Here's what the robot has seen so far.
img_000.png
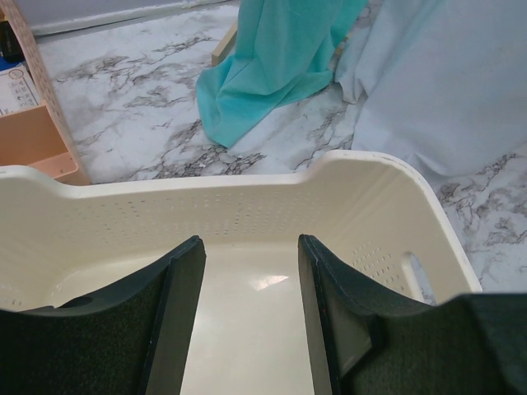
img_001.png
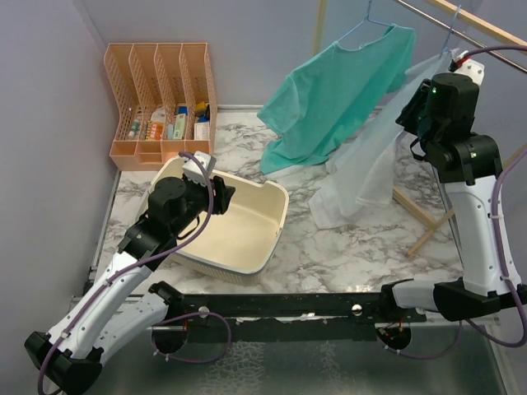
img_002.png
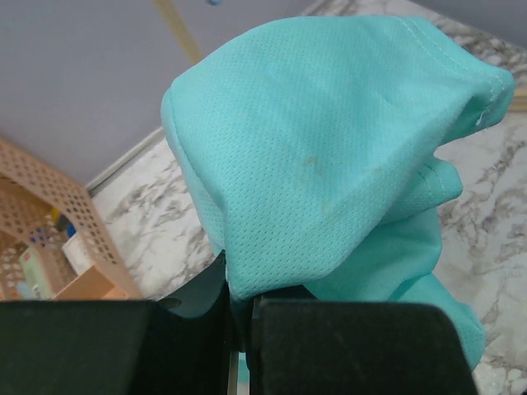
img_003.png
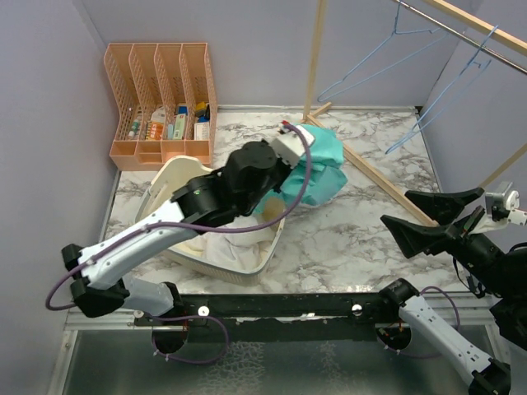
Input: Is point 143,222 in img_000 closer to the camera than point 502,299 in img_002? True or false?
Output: true
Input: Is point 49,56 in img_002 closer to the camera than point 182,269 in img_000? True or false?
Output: false
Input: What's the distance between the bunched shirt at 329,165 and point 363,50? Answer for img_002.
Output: 6.0 cm
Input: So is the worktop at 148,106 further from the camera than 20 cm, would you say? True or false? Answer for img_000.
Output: true
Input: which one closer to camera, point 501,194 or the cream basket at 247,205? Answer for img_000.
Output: the cream basket at 247,205
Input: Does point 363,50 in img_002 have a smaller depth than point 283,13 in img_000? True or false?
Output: true
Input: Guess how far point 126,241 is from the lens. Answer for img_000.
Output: 32.7 cm
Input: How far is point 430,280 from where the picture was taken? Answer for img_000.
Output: 25.2 cm
